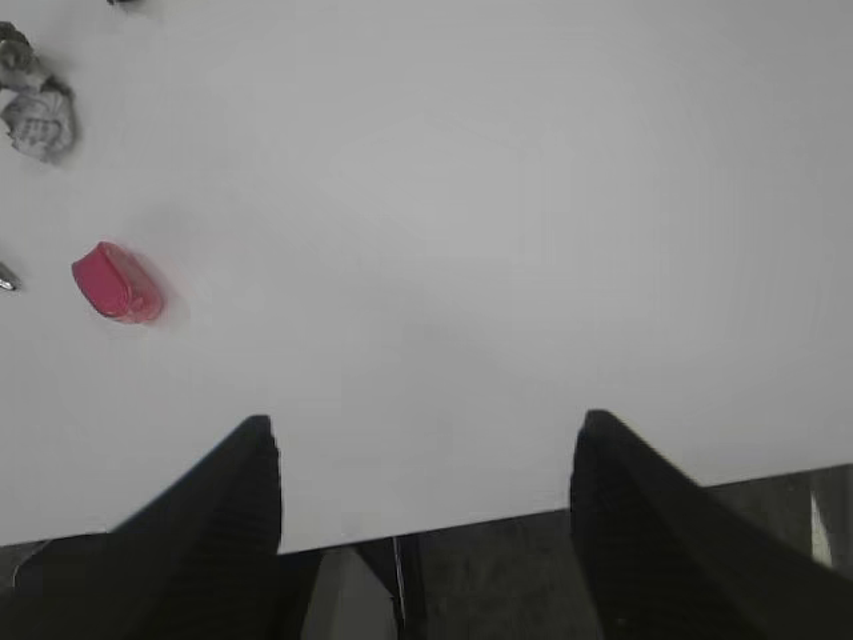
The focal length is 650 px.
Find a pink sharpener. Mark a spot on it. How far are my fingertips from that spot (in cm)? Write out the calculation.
Where the fingertips would meet: pixel (422, 432), depth ≈ 12.1 cm
Pink sharpener: pixel (117, 280), depth ≈ 29.2 cm
Forward = object depth - fingertip depth = 29.2 - 12.1 = 17.1 cm
Right of the fingertips ≈ -13.7 cm
Down from the fingertips ≈ -3.2 cm
Total distance = √(forward² + right² + down²) = √(17.1² + (-13.7)² + (-3.2)²) = 22.1 cm
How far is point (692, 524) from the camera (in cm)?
8.1
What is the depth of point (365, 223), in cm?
33.1
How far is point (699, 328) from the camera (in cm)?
33.2
